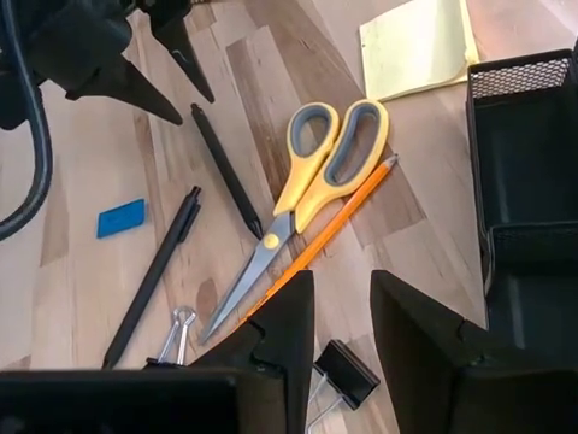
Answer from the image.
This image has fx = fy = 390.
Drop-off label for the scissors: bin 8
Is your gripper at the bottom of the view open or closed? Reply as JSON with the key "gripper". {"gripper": "open"}
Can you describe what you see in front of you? I see a wooden surface with office supplies on it, including yellow-handled scissors, an orange pencil, two slim black pen-like items, a small blue block and black binder clips. A pad of pale yellow paper and a black mesh organizer are toward the right. My dark gripper fingers are at the bottom, and another dark gripper-like device reaches in from the top left.
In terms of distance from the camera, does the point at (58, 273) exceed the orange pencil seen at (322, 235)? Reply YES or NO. YES
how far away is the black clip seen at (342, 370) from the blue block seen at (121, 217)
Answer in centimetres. 21.2 centimeters
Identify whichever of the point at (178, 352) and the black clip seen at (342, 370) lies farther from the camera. The point at (178, 352)
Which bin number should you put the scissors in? The scissors should go in bin 8.
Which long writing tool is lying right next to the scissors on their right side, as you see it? The orange pencil
